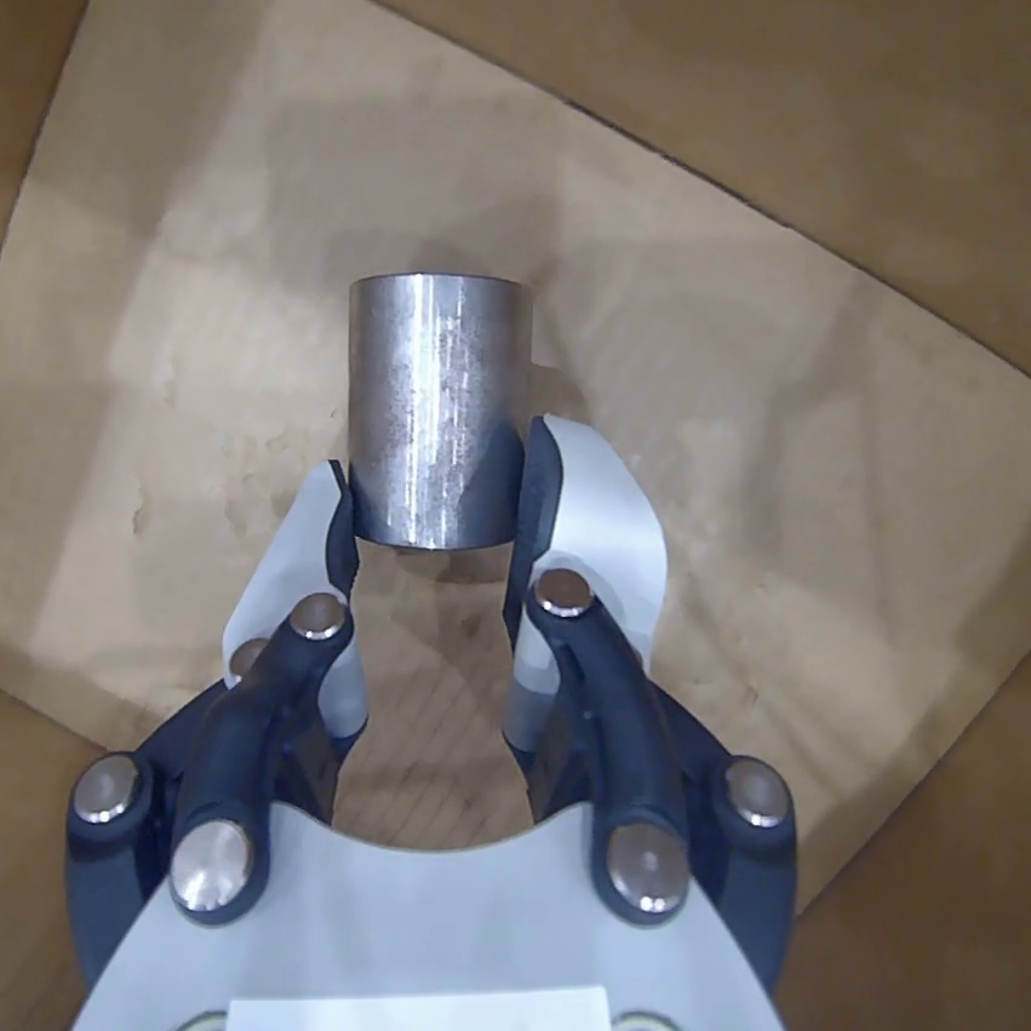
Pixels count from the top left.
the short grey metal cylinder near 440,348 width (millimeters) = 34
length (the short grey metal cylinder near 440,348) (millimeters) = 49
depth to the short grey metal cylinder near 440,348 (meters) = 0.10
